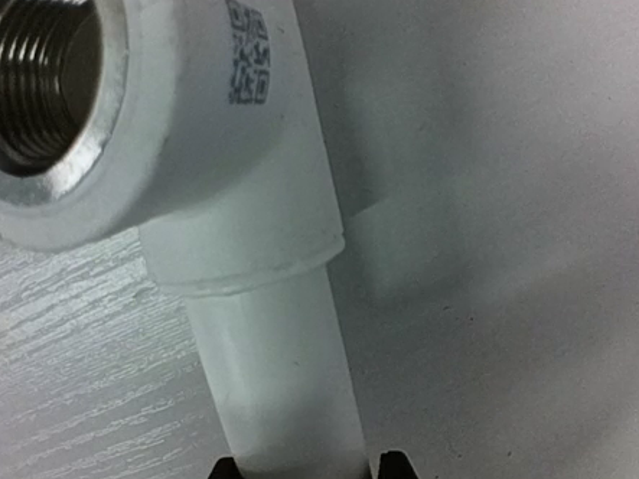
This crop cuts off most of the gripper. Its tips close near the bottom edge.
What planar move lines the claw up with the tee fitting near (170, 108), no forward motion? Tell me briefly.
Shift 15 mm to the left and 78 mm up.
